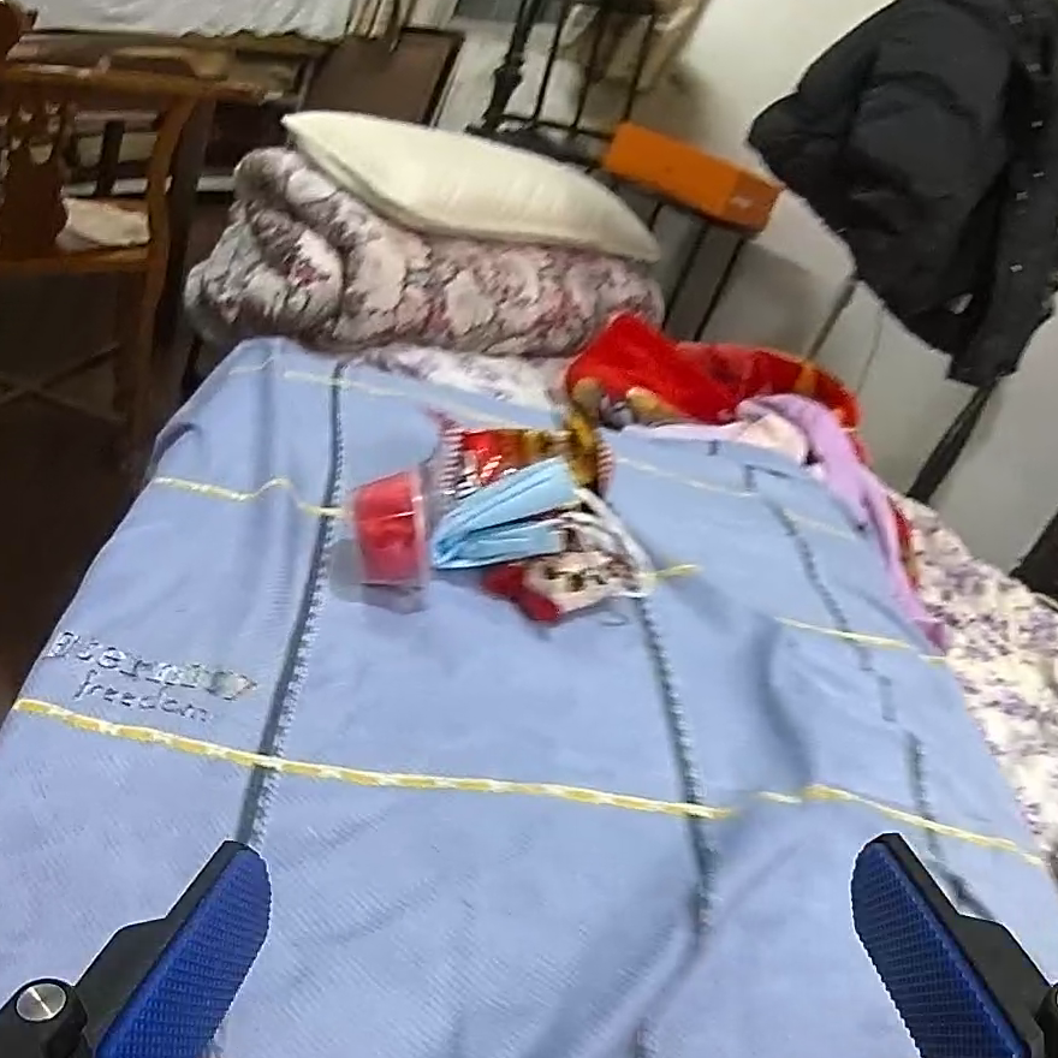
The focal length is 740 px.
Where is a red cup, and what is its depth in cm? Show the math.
Position in the image: (393, 528)
Endpoints: (382, 477), (398, 589)
Size in the image = √((398 - 382)² + (589 - 477)²) = 113 px
Actual size ≈ 5.0 cm
Depth = focal length · actual size / size in the image = 740 · 5.0 / 113 = 32.7 cm
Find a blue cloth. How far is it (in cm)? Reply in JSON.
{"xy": [513, 714], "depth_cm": 30.0}
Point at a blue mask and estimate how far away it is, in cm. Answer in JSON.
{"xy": [495, 534], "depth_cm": 33.9}
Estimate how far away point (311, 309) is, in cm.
91.9
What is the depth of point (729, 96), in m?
1.515
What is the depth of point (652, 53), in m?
1.514
